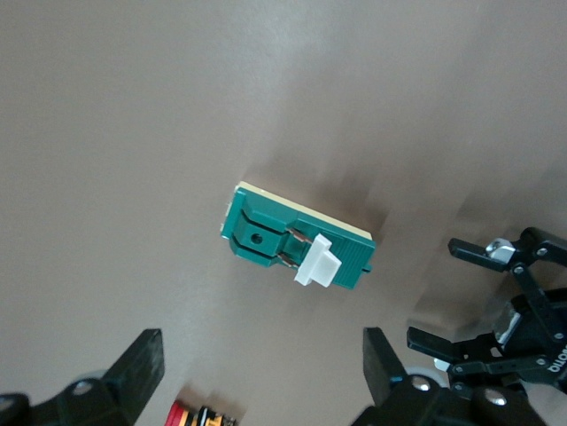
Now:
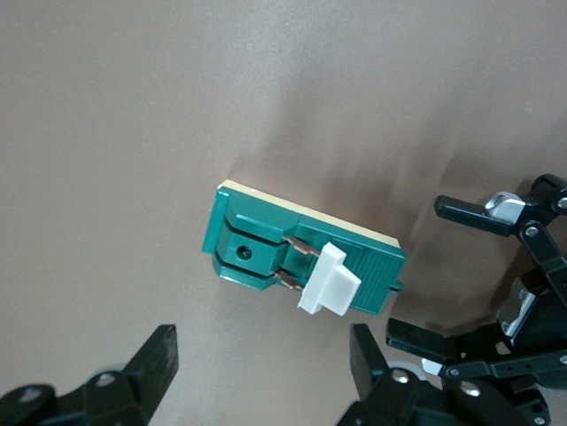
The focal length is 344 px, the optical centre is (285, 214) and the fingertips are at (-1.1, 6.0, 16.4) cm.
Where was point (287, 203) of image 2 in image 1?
[289, 202]
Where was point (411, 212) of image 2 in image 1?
[382, 212]
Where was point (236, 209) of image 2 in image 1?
[252, 205]
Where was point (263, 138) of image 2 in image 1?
[272, 151]
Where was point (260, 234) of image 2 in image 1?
[269, 225]
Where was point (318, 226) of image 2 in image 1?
[312, 221]
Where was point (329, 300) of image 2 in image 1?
[317, 276]
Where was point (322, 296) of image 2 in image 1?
[312, 273]
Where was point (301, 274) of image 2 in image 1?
[297, 256]
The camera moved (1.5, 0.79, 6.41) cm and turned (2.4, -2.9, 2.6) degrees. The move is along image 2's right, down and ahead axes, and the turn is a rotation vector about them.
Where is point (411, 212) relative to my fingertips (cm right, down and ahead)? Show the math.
In image 1: (382, 212)
Lens distortion: small, but there's too little parallax to triangulate reliably
Depth ~ 21.4 cm
Right of the camera = (x - centre x) * depth / focal length = (411 - 285) * 21.4 / 344 = 7.8 cm
Down from the camera = (y - centre y) * depth / focal length = (212 - 214) * 21.4 / 344 = -0.1 cm
From the fingertips = (right, down, depth) - fingertips = (7.8, -0.1, 21.4) - (-1.1, 6.0, 16.4) = (8.9, -6.1, 5.0) cm
Between the fingers? no
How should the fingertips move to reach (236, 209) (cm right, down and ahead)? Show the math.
In image 1: (252, 205)
Lens distortion: small
Without the rotation = (252, 205) rotated by (-2.4, 2.9, -2.6) degrees = (269, 221)
Shift in x = 269 - 236 = 33 px
Pixels from centre = 269 - 285 = -16 px
Depth = (focal length * move right - pixels from centre * move ahead) / shift = (344 * 1.5 - (-16) * 6.41) / 33 = (516 - (-102.56)) / 33 = 618.56 / 33 = 18.7 cm
Right of the camera = (x - centre x) * depth / focal length = (236 - 285) * 18.7 / 344 = -2.7 cm
Down from the camera = (y - centre y) * depth / focal length = (209 - 214) * 18.7 / 344 = -0.3 cm
From the fingertips = (right, down, depth) - fingertips = (-2.7, -0.3, 18.7) - (-1.1, 6.0, 16.4) = (-1.6, -6.3, 2.3) cm
Between the fingers? no
